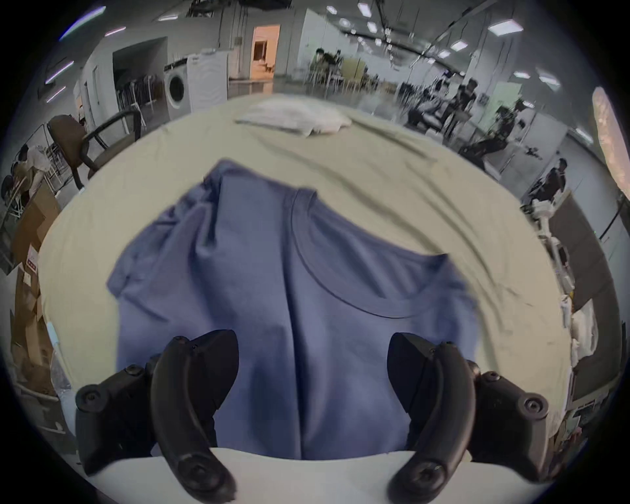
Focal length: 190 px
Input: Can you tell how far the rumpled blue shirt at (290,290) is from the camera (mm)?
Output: It's about 158 mm away.
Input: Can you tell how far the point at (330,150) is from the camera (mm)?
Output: It's about 333 mm away.
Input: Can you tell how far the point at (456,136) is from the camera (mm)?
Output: It's about 2519 mm away.
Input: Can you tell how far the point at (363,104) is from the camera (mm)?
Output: It's about 3189 mm away.
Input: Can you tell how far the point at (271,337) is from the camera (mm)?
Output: It's about 132 mm away.
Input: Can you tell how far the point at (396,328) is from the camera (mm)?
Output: It's about 156 mm away.
